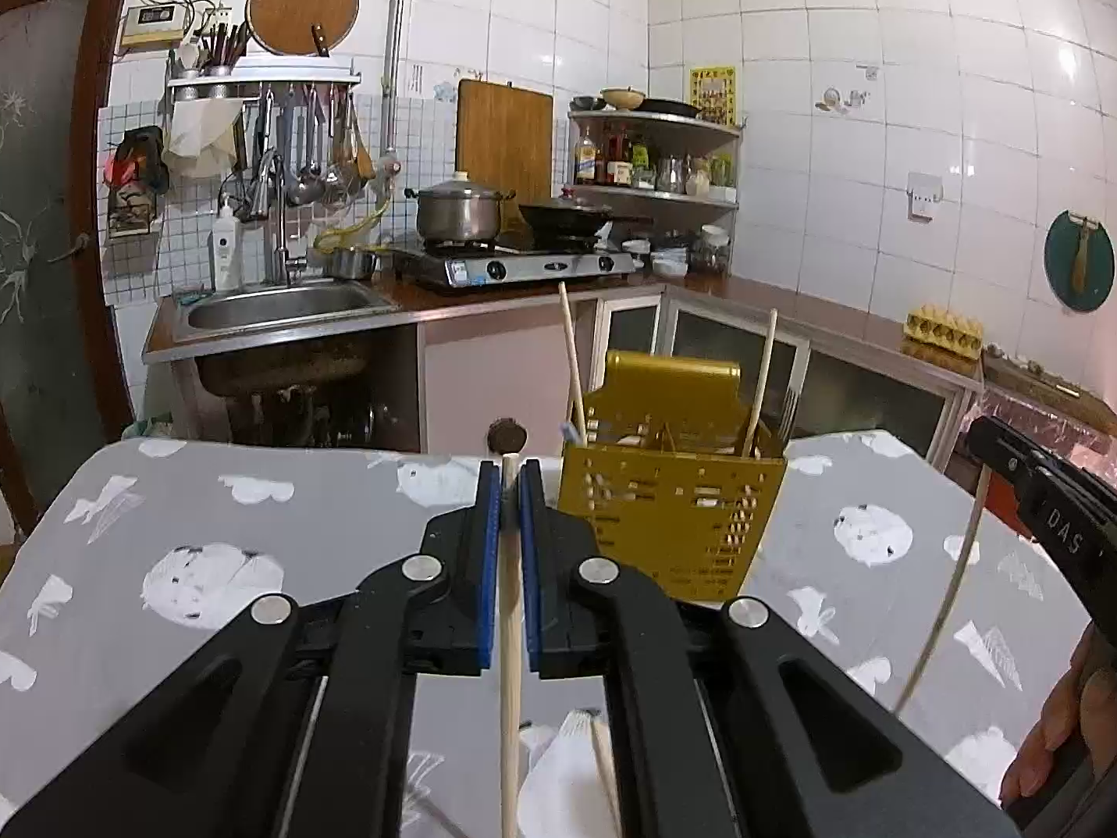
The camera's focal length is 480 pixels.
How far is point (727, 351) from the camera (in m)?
1.451
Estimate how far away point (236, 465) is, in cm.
43.3
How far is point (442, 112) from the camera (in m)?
1.533
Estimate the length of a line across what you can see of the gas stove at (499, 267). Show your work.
True size ≈ 76.6 cm
Opposite edges: (394, 266), (633, 269)
Size in the image = √((633 - 394)² + (269 - 266)²) = 239 px
